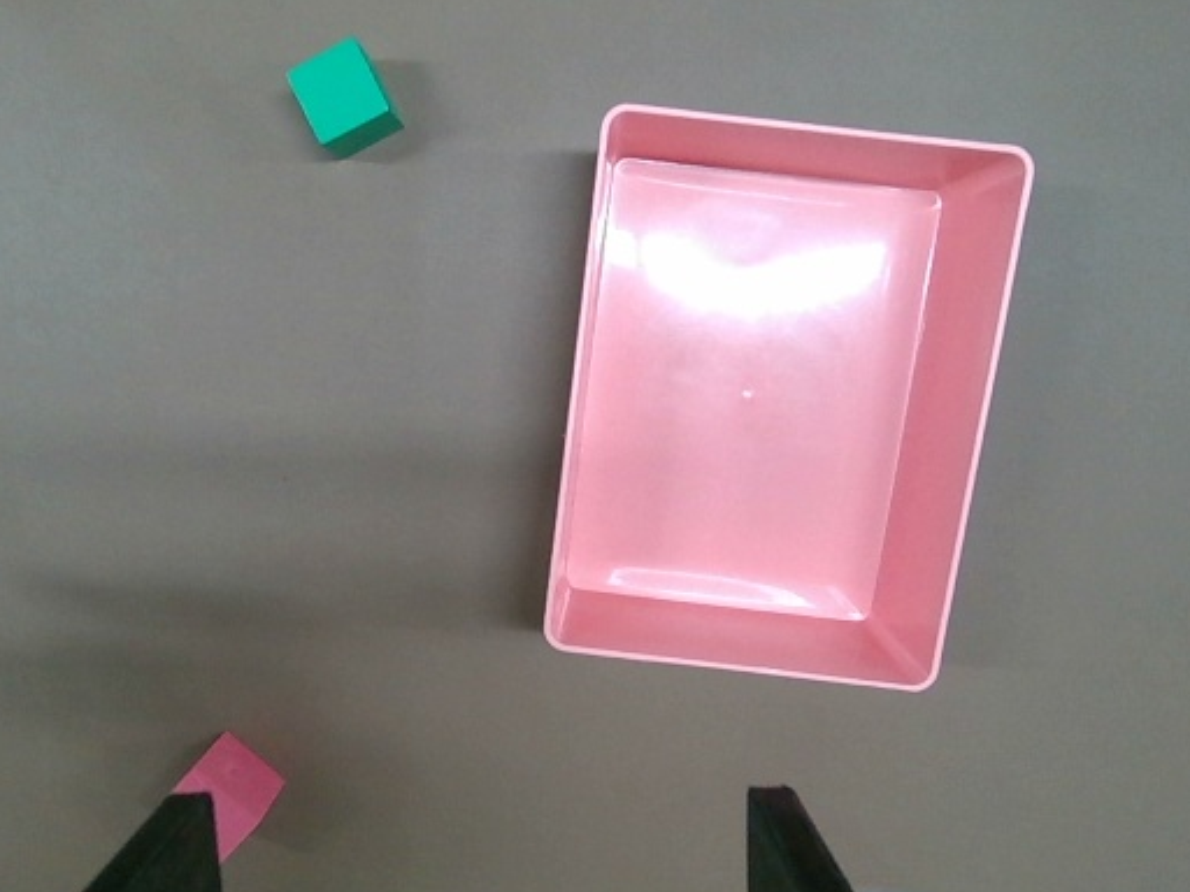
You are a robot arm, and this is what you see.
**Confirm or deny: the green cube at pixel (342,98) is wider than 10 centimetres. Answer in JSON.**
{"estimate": false}

